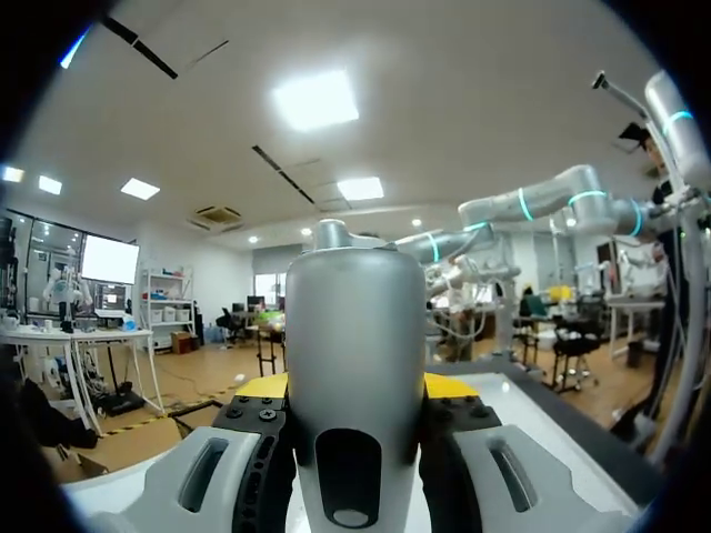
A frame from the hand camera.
How far does the point at (213,283) lie from the point of view of this shot?
[A] 2.8 meters
[B] 7.7 meters
[C] 4.6 meters
[D] 1.7 meters
C
Q: distance between the point at (563,280) and the probe @ (356,356)?
[A] 2.9 meters
[B] 5.2 meters
B
How far away from the viewer does the point at (257,110) sit?
[A] 0.4 meters
[B] 1.6 meters
[C] 3.3 meters
[D] 0.8 meters
B
